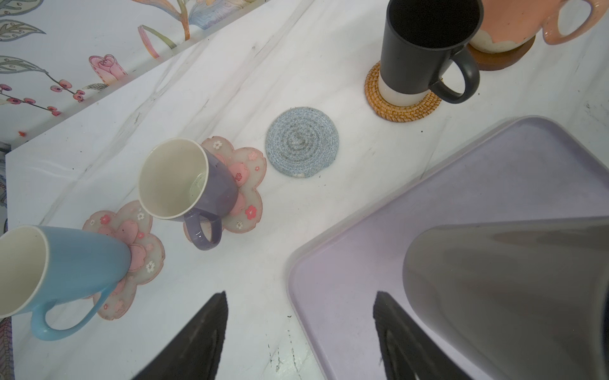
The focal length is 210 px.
### the grey ringed coaster at pixel 301,141 less than 18 centimetres from the end effector fingertips
(A) No (B) Yes
(A) No

### Estimate the distance from the camera to the brown disc.
(A) 29.1 centimetres (B) 14.4 centimetres
(A) 29.1 centimetres

### How far are the gripper fingertips from the light blue cup?
(A) 15.8 centimetres (B) 50.1 centimetres (C) 28.2 centimetres
(C) 28.2 centimetres

### Which side of the fingers is the brown disc on, and how far over?
(A) right by 27.3 centimetres (B) left by 27.3 centimetres
(A) right by 27.3 centimetres

### tcp to the woven coaster at pixel 399,108 along the approach axis, how far
(A) 13.3 centimetres (B) 7.0 centimetres (C) 25.4 centimetres
(C) 25.4 centimetres

### how do i move the hand so it points straight at the woven coaster at pixel 399,108, left/right and up/down
(A) left by 13.8 centimetres / up by 4.2 centimetres (B) left by 13.8 centimetres / down by 4.2 centimetres (C) right by 13.8 centimetres / down by 4.2 centimetres (D) right by 13.8 centimetres / up by 4.2 centimetres
(D) right by 13.8 centimetres / up by 4.2 centimetres

